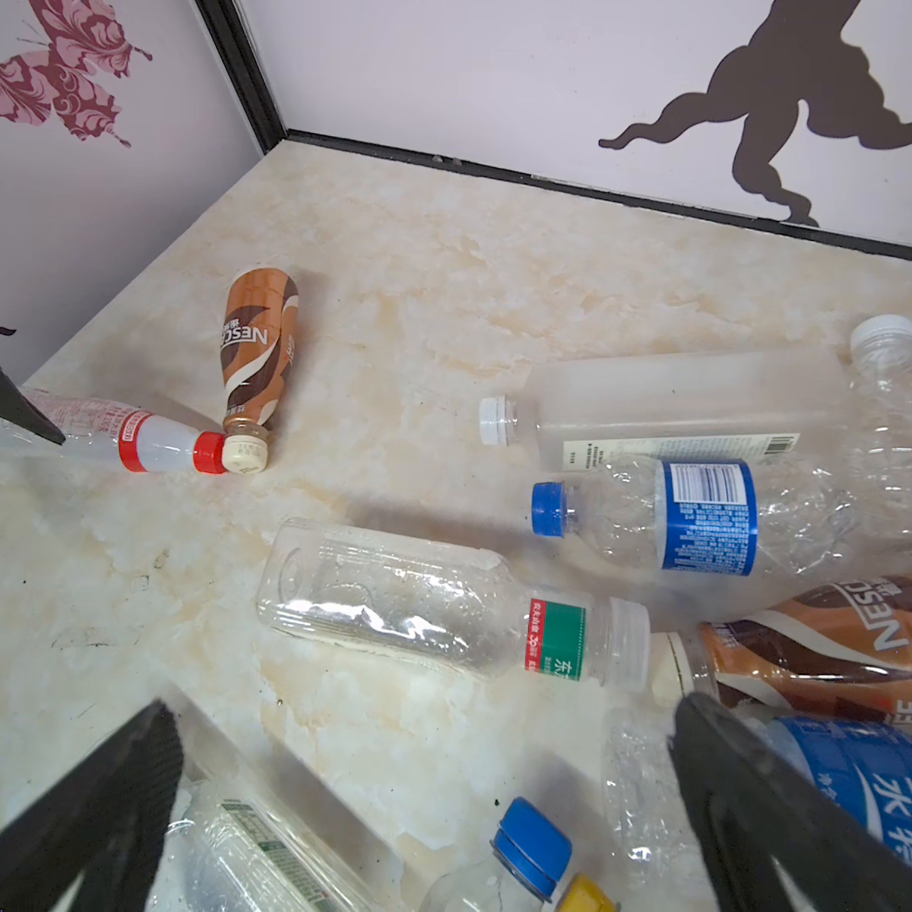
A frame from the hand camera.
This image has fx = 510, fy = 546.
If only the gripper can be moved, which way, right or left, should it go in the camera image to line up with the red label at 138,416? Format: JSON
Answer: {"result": "left"}
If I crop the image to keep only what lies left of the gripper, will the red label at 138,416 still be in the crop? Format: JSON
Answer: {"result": "yes"}
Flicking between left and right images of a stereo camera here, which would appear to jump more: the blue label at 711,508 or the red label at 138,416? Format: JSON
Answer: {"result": "the blue label"}
